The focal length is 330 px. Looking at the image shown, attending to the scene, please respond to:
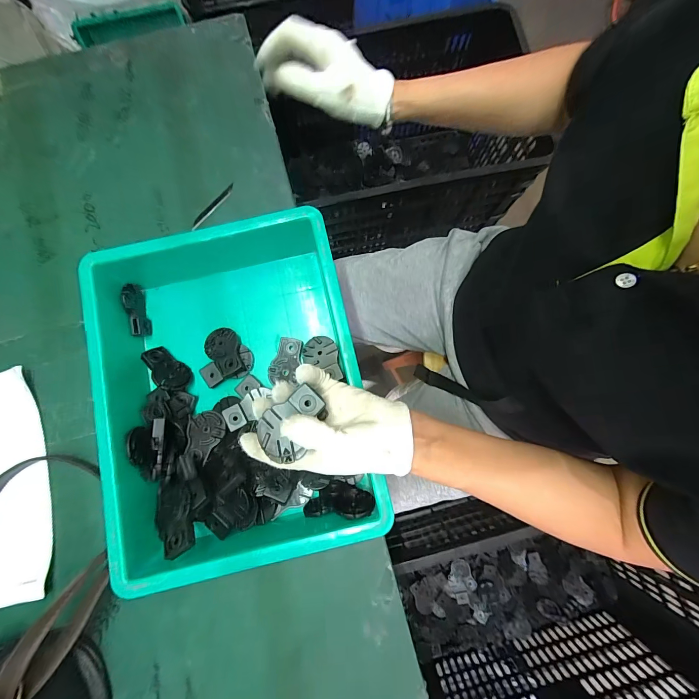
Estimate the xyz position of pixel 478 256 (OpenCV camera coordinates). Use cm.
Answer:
(19.9, -14.3, 50.8)

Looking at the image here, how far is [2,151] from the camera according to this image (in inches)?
18.28

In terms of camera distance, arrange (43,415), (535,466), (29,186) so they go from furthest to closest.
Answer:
1. (29,186)
2. (43,415)
3. (535,466)

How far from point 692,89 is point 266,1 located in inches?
32.14

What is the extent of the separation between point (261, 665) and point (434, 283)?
525mm

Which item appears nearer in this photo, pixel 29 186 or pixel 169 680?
pixel 169 680

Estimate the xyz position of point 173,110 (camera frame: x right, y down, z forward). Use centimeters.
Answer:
(-24.6, -33.5, 46.4)

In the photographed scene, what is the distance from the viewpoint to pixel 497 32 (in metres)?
0.661

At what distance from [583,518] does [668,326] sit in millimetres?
195

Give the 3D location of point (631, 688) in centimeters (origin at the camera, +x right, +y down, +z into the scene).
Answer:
(48.4, 58.2, 56.9)

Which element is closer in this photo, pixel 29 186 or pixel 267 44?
pixel 267 44

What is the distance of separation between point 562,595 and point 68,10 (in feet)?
6.921

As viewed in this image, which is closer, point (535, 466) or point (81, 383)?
point (535, 466)

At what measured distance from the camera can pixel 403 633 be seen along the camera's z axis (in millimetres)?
362

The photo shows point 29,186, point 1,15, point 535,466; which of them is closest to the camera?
point 535,466

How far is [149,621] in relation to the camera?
14.27 inches

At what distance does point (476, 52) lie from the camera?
2.274 feet

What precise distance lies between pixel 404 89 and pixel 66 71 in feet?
1.676

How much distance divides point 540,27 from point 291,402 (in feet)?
5.956

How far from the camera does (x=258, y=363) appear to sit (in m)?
0.407

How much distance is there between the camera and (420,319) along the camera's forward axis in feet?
1.761

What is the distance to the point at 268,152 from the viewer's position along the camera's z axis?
0.463 m

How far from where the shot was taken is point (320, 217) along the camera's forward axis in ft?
1.177
